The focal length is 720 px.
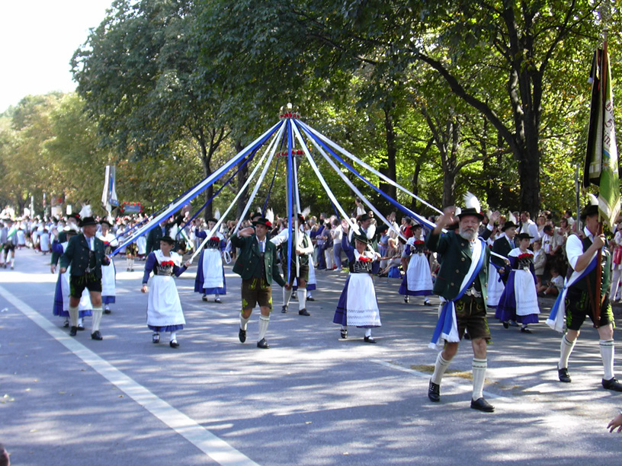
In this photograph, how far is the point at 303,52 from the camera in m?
17.5

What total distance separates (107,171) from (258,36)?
40.8 feet

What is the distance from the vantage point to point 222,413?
254 inches

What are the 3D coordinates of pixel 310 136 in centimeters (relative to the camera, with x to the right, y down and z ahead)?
(-1, -149, 1108)

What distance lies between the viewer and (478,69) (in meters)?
21.2

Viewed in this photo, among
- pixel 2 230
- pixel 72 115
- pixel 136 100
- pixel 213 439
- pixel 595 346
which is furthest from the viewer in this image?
pixel 72 115

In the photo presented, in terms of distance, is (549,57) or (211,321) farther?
(549,57)

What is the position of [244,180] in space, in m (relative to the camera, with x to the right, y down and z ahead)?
(-2.85, -2.27, 30.61)

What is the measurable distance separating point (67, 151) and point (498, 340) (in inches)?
1839

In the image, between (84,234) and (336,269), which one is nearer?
(84,234)

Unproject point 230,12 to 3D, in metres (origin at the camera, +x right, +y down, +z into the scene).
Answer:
(-1.96, -5.38, 17.44)

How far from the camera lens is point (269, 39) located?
644 inches

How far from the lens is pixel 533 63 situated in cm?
1748

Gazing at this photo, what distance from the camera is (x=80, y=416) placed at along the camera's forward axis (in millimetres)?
6398

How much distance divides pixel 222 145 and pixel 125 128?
1140 cm

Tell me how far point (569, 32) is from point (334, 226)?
9.01 meters

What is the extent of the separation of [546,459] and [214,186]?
122ft

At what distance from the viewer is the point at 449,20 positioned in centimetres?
1512

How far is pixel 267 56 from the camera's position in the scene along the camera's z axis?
56.9 ft

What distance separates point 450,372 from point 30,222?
4200cm

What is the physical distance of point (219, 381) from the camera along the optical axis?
7.69 m

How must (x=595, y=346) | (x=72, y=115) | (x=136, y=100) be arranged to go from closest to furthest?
(x=595, y=346) < (x=136, y=100) < (x=72, y=115)

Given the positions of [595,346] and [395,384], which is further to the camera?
[595,346]
